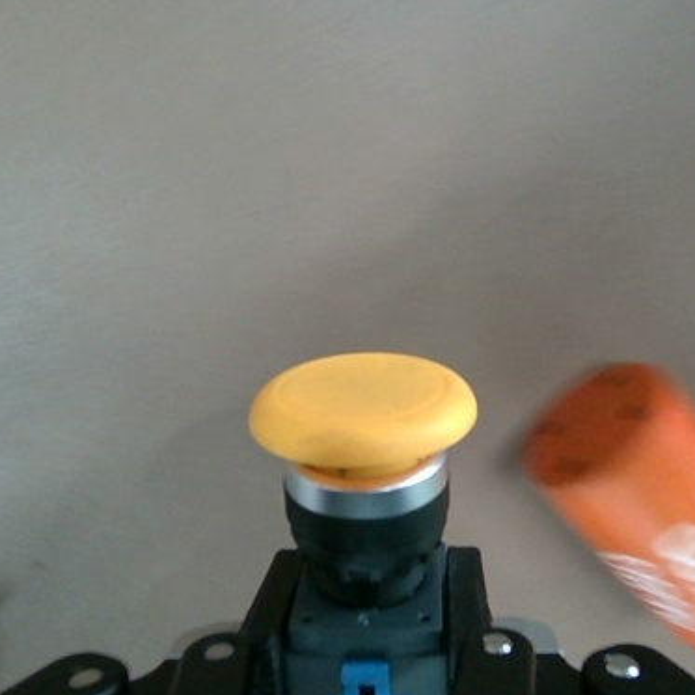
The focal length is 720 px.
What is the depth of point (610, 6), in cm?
18.5
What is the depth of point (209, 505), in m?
0.203
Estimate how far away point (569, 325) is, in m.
0.208
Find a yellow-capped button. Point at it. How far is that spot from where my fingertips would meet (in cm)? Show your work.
Where the fingertips would meet: at (377, 590), depth ≈ 16.4 cm
Yellow-capped button: at (356, 412), depth ≈ 12.2 cm
Forward = object depth − fingertip depth = 12.2 − 16.4 = -4.2 cm
Right of the fingertips ≈ -0.1 cm
Down from the fingertips ≈ -4.6 cm
Straight-line distance = √(forward² + right² + down²) = √((-4.2)² + (-0.1)² + (-4.6)²) = 6.2 cm
